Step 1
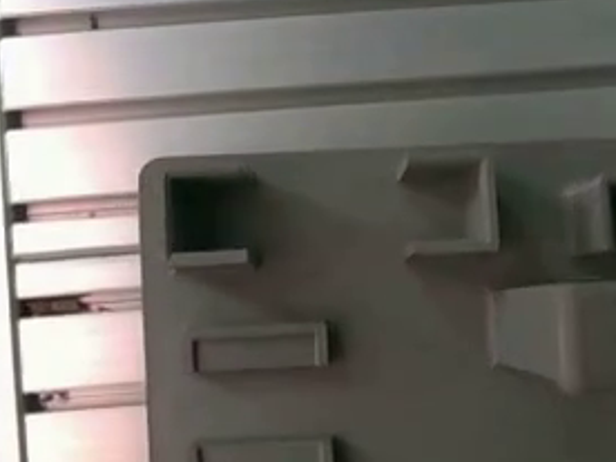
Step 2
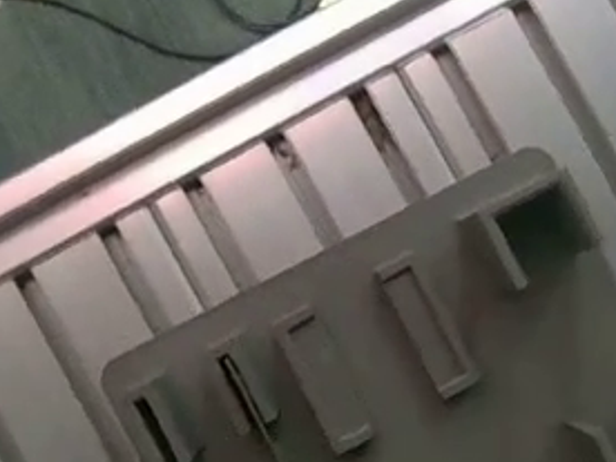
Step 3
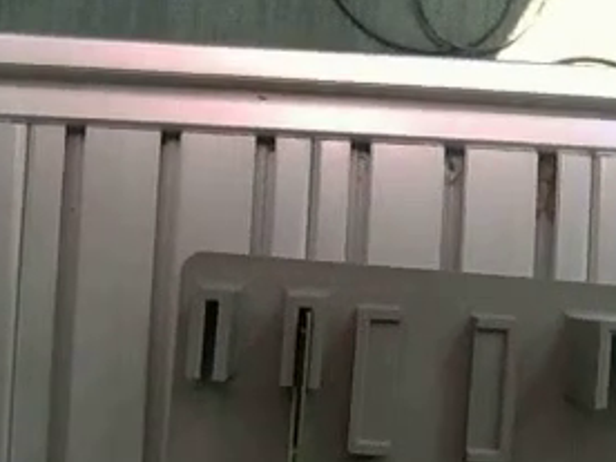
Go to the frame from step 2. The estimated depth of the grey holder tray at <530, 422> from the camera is 36 centimetres.
